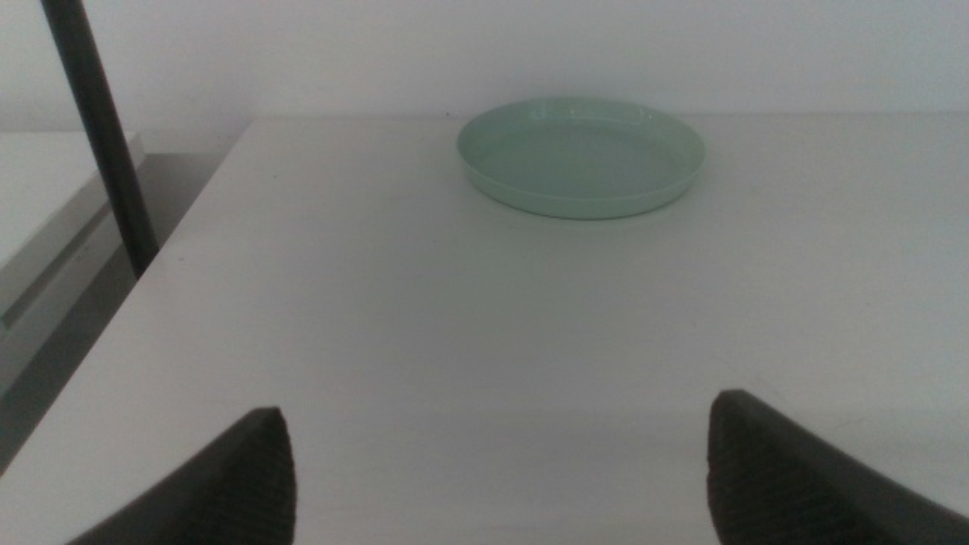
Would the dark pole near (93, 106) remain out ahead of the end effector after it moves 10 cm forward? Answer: yes
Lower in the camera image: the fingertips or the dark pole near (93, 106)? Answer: the fingertips
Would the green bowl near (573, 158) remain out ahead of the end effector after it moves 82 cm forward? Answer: no
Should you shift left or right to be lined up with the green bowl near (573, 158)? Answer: right
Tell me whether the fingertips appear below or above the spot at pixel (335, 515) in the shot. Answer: above
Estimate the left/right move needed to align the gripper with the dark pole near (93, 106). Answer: 22.1 cm left
